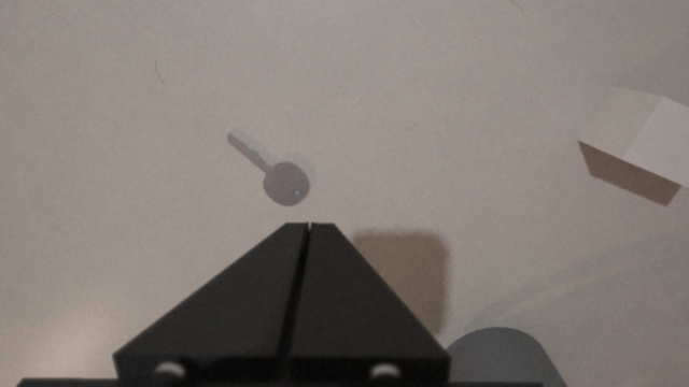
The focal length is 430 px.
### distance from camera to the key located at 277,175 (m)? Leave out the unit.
0.260

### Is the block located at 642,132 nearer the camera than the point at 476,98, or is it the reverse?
block located at 642,132

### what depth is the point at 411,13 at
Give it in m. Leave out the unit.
0.232

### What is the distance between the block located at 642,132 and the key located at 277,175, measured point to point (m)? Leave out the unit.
0.195

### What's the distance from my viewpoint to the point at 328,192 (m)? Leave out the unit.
0.268

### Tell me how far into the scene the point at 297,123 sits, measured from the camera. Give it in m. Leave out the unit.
0.252

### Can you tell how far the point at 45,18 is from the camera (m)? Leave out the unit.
0.231

